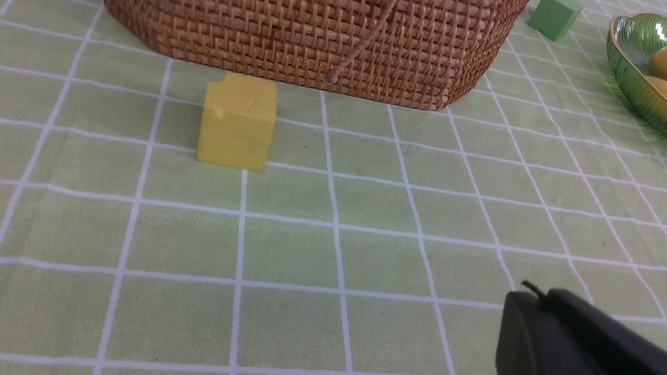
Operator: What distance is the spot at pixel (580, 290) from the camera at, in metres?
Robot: 0.307 metres
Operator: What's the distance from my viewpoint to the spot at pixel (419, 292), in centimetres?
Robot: 26.1 centimetres
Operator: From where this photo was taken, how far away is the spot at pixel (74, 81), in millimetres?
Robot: 283 millimetres
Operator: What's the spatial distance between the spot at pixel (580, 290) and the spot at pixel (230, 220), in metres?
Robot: 0.210 metres
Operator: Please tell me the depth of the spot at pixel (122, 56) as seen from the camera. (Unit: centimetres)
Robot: 31.2 centimetres
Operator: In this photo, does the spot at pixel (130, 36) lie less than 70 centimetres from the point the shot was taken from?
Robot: Yes
